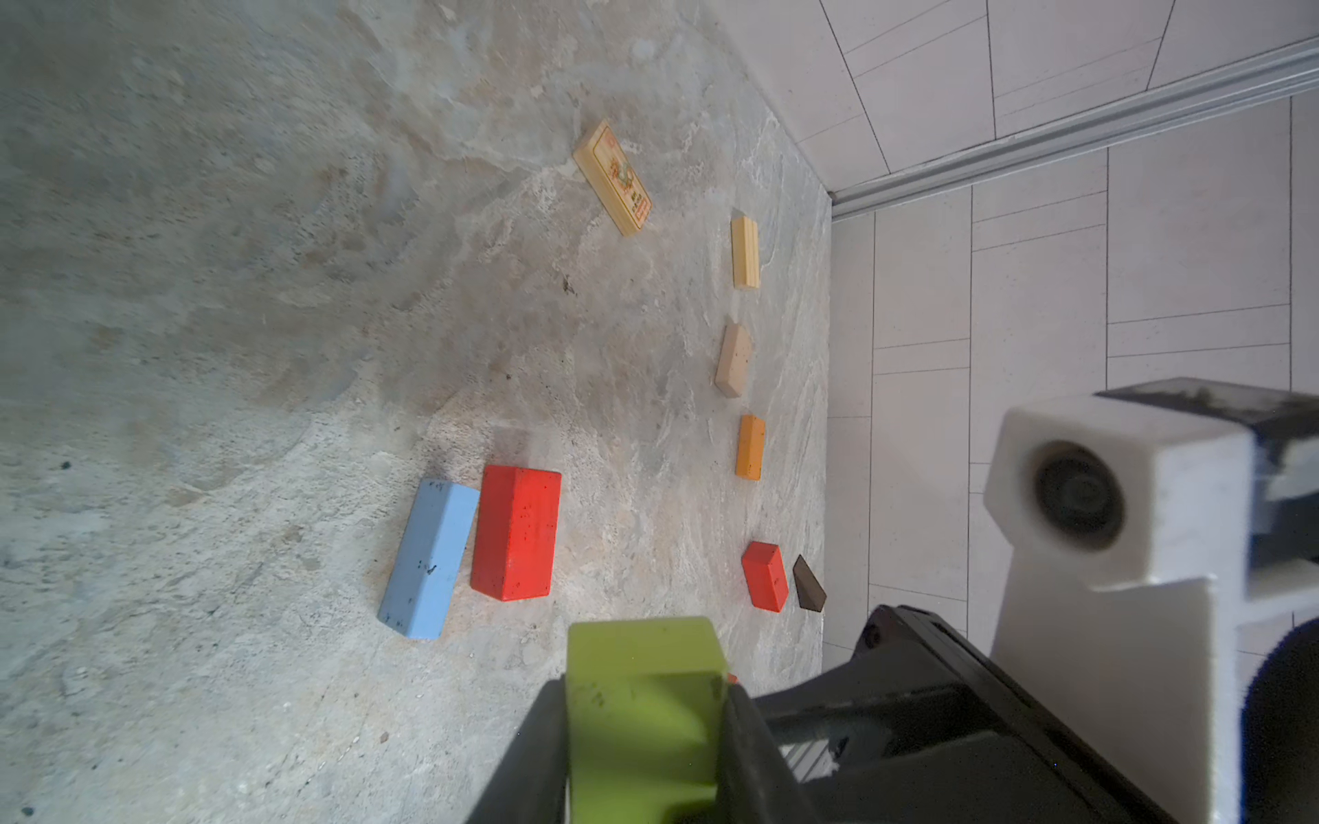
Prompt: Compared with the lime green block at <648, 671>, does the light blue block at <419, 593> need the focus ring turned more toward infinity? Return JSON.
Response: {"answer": "yes"}

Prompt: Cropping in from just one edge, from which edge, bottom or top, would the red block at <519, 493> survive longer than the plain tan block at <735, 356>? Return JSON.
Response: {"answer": "top"}

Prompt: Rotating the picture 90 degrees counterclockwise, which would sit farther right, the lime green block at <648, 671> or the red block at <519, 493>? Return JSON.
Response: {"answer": "the lime green block"}

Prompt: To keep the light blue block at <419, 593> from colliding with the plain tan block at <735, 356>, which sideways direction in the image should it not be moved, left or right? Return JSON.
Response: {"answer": "right"}

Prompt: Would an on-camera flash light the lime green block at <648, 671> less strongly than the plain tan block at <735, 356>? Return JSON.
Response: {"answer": "no"}

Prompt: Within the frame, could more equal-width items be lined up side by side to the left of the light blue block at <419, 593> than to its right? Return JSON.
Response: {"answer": "no"}

